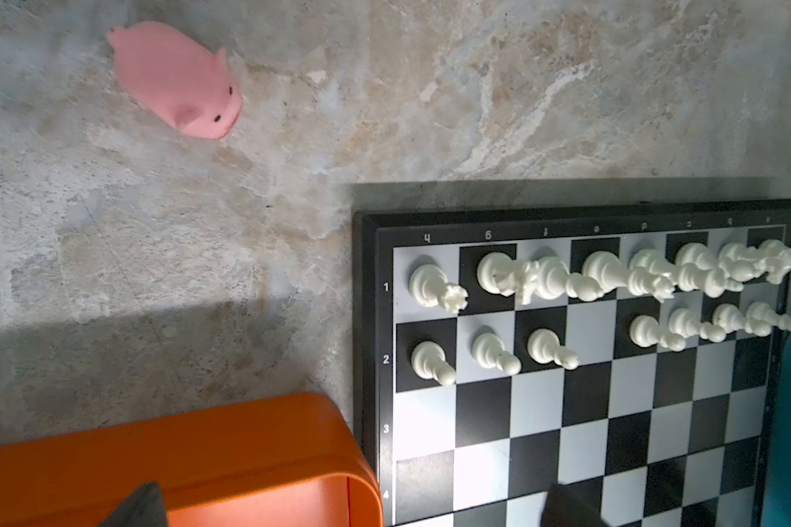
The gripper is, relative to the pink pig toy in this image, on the right.
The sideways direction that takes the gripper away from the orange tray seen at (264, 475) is right.
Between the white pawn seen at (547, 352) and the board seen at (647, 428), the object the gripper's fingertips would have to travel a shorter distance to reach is the white pawn.
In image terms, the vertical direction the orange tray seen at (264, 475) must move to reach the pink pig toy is up.
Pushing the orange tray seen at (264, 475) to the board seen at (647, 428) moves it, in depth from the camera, farther
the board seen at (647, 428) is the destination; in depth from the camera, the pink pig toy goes farther
